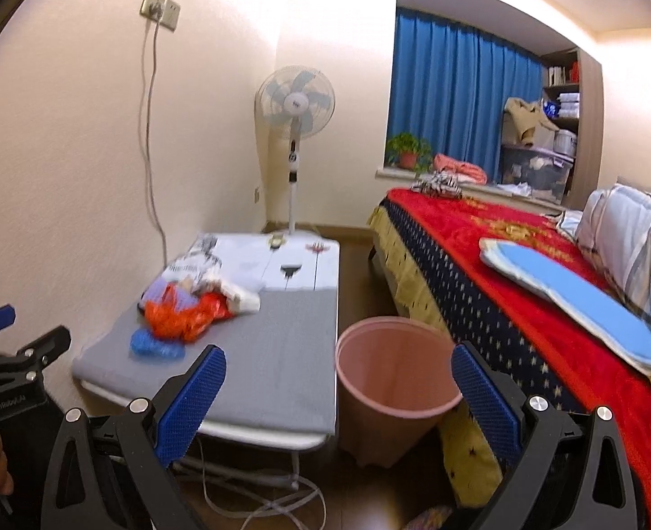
Tell me if the orange bag @ 181,316 is beyond 22 centimeters from the camera.

Yes.

Seen from the camera, which is farther off, the pink bin @ 397,372 or the red cover @ 495,287?

pink bin

Quick one: depth of the spot at 389,127? Answer in cm.

218.7

